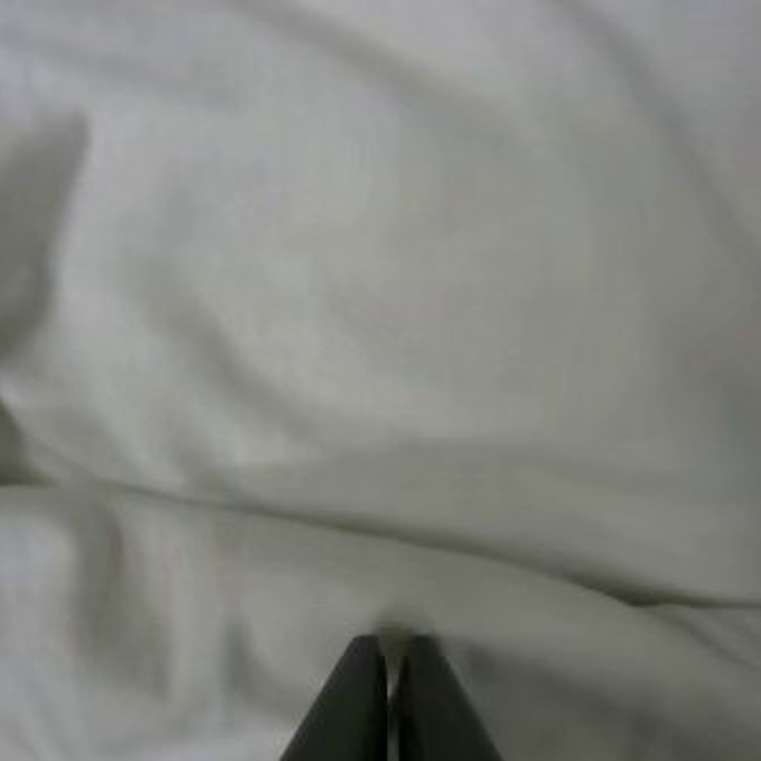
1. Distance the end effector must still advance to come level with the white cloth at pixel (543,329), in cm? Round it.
5 cm
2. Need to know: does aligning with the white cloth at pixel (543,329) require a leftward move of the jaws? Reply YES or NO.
NO
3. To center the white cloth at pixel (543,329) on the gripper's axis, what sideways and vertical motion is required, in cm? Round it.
right by 2 cm, then up by 3 cm
